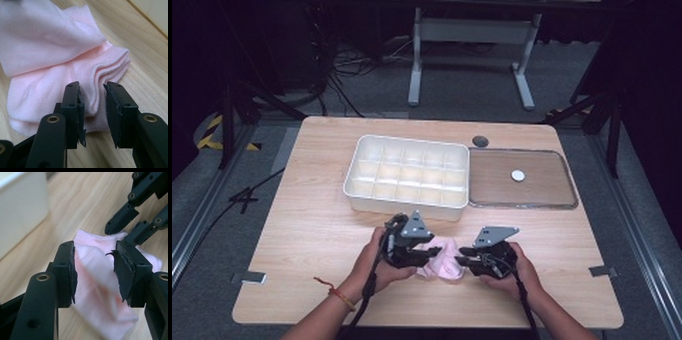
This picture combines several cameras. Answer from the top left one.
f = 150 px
Prompt: Less than 60 mm from the camera: is that where the sock at (47, 63) is? Write 1 for yes and 0 for no.
Response: 0

Prompt: Is the surface at (156, 59) less than 91 mm from the camera? Write 1 for yes and 0 for no.
Response: 0

Prompt: In this photo, does the surface at (112, 33) lie less than 200 mm from the point the shot was taken from? Write 1 for yes and 0 for no.
Response: 1

Prompt: How much distance separates the camera from the surface at (115, 85) (millimeters)? Roughly is fine.
Response: Roughly 88 mm.

Prompt: Is the separation between the surface at (123, 125) and the camera under 100 mm? Write 1 for yes and 0 for no.
Response: 1

Prompt: The surface at (95, 140) and the surface at (136, 16): which of them is farther from the lens?
Response: The surface at (136, 16).

Prompt: camera to the surface at (67, 72) distance pls
Answer in millimeters. Roughly is fine.
Response: Roughly 103 mm.

